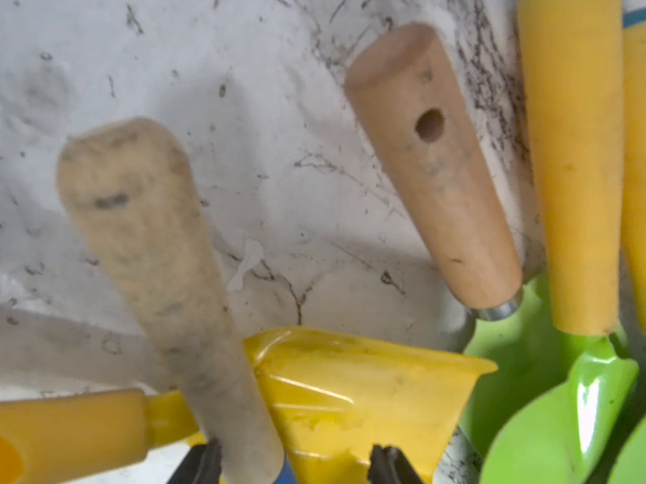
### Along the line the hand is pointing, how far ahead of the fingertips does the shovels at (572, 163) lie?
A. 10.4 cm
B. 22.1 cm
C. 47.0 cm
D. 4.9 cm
D.

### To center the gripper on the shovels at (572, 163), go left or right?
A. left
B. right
B.

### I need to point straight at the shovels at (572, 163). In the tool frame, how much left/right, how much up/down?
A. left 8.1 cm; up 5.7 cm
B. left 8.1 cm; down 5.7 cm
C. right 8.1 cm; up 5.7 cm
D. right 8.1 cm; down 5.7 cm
C.

